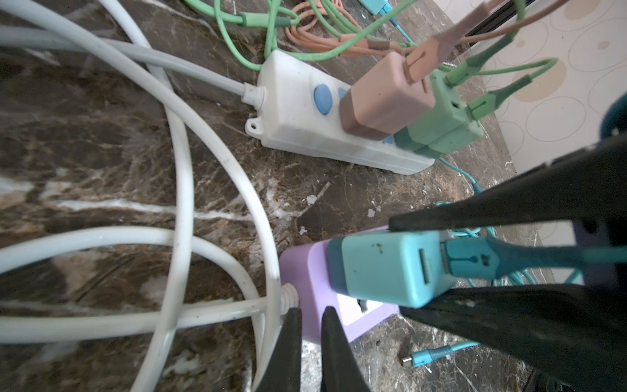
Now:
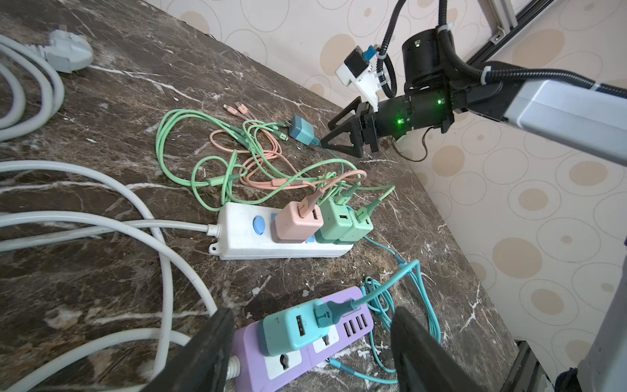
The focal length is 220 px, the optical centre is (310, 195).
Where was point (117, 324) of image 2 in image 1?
[101, 215]
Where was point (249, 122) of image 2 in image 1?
out of view
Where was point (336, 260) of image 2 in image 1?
[405, 179]
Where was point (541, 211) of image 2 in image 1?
out of view
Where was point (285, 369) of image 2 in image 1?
[363, 313]
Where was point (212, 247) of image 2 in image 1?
[250, 124]
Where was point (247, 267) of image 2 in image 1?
[299, 165]
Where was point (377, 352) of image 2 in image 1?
hidden
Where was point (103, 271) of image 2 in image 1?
[68, 124]
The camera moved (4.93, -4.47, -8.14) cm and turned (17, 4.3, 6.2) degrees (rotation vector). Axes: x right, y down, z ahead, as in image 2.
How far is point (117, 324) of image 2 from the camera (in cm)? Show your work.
Same point in image 1: (101, 215)
Lens distortion: small, but non-square pixels can throw off triangulation
Estimated depth: about 15.9 cm
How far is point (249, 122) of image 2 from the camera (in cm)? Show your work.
Same point in image 1: out of view, so can't triangulate
Estimated depth: about 35.8 cm
